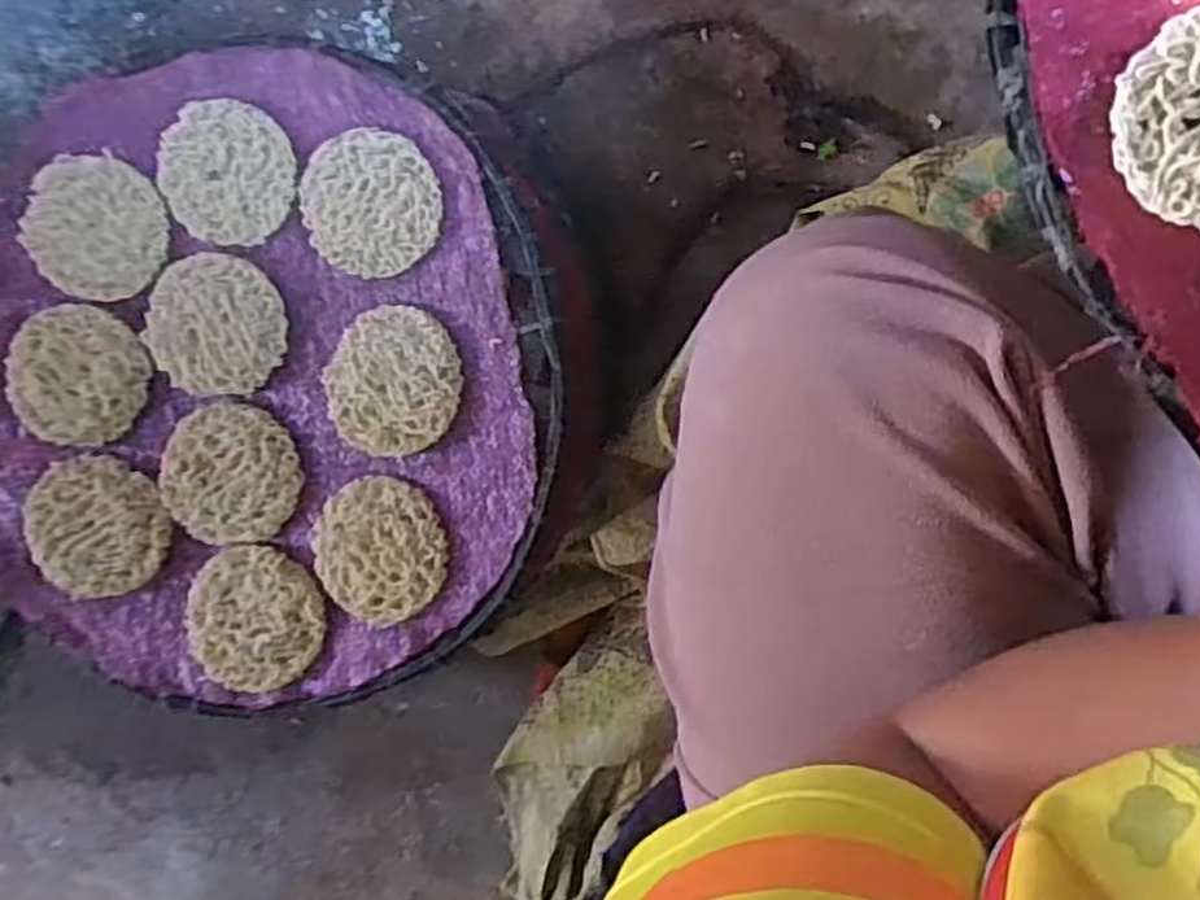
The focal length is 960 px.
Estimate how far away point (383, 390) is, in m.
0.503
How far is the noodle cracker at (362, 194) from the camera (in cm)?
50.6
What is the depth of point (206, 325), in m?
0.510
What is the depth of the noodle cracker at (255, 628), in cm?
52.4
